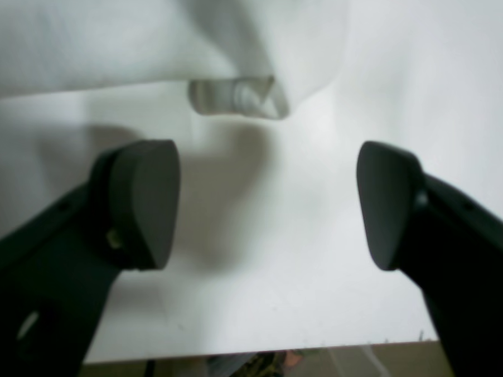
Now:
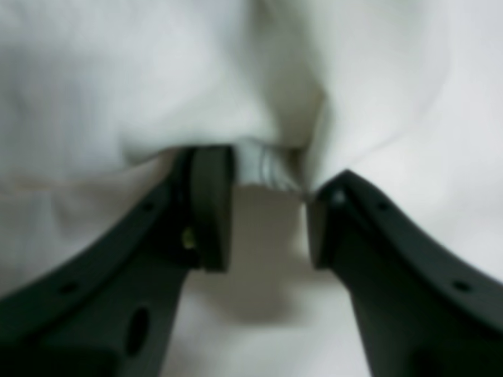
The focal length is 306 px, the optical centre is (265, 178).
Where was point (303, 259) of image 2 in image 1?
[241, 173]
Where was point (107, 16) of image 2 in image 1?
out of view
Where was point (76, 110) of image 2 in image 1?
[49, 33]
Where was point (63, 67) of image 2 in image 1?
out of view
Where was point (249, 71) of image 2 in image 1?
[198, 12]
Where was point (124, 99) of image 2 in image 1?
[93, 27]
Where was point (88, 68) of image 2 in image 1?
out of view
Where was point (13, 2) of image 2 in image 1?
out of view
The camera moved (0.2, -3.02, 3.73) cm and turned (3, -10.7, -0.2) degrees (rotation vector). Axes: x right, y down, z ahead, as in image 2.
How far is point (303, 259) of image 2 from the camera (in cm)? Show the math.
Match in image 1: (241, 173)
Lens distortion: small
Without the rotation = (241, 173) rotated by (-3, 10.7, 0.2) degrees = (298, 189)
Disparity in y = 189 - 259 = -70 px
Pixels from centre = 189 - 178 = 11 px
Depth = (focal length * move down - pixels from centre * move ahead) / disparity = (306 * (-3.02) - 11 * 3.73) / (-70) = (-924.12 - 41.03) / (-70) = -965.15 / (-70) = 13.8 cm
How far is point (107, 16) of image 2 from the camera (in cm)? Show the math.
Match in image 1: out of view, so can't triangulate
Estimated depth: about 10.8 cm
